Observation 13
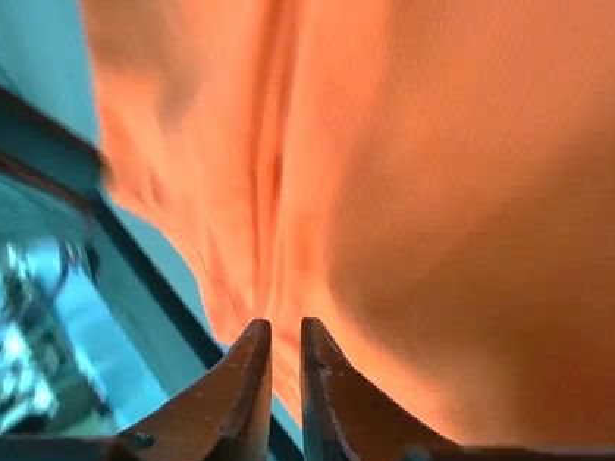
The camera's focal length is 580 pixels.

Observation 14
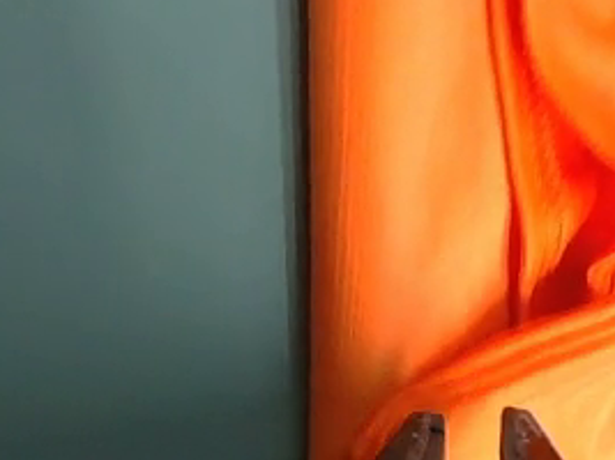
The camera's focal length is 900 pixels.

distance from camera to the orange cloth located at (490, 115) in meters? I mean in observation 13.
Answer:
Around 0.094 m.
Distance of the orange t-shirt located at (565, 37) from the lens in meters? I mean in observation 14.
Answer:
Approximately 0.154 m.
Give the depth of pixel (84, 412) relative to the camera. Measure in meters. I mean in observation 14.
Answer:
That's 0.090 m.
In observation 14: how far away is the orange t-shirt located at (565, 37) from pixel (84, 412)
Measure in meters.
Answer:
approx 0.105 m
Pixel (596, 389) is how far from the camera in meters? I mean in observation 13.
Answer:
Around 0.101 m.
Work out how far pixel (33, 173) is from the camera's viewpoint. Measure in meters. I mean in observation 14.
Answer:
0.081 m from the camera.
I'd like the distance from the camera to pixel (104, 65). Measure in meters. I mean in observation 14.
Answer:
It's roughly 0.085 m from the lens.
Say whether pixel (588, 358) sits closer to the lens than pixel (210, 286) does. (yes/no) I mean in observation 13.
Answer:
Yes.
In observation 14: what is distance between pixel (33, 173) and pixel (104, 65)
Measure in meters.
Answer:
About 0.012 m.
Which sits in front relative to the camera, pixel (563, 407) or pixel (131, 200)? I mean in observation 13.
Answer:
pixel (563, 407)
